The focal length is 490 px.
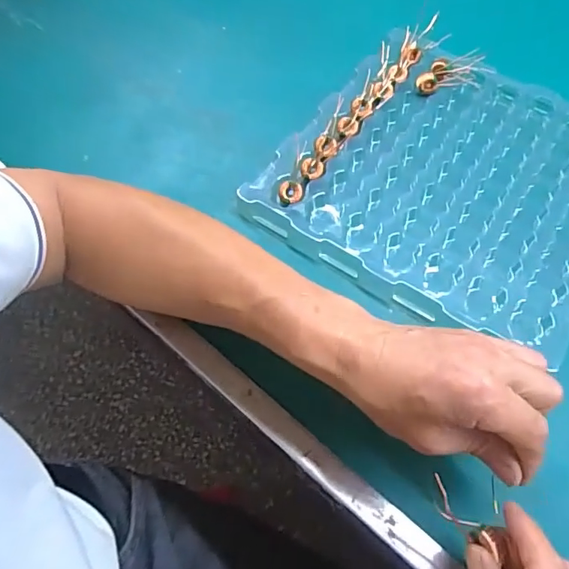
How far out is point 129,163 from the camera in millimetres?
480

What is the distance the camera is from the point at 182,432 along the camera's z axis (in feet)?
3.46

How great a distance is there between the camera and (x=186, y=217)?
34.9 centimetres

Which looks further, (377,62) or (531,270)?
(377,62)

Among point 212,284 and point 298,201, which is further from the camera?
point 298,201

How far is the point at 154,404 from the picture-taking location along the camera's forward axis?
3.578ft

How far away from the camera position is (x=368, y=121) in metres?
0.45

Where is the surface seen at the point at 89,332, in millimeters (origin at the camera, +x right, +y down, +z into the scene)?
(-429, 101, 1166)

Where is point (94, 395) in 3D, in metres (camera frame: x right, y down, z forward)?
(-0.392, 0.226, 1.109)

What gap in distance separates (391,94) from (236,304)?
293 millimetres

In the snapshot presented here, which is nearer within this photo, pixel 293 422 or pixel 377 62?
pixel 293 422

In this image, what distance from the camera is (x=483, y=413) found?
25.2cm

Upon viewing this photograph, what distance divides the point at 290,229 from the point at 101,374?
2.778ft

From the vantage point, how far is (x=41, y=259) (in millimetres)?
317

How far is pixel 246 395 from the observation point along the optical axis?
1.175 ft

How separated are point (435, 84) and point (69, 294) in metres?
1.00

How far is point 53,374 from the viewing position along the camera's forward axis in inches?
44.44

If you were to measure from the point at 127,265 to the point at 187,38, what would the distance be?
0.38m

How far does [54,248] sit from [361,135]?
272 mm

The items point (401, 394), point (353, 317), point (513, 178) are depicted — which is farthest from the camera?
point (513, 178)

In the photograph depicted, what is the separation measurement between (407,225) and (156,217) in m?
0.21

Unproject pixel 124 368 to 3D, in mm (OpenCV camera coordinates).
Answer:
(-340, 174, 1124)

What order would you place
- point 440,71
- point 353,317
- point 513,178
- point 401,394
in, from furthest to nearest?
1. point 440,71
2. point 513,178
3. point 353,317
4. point 401,394
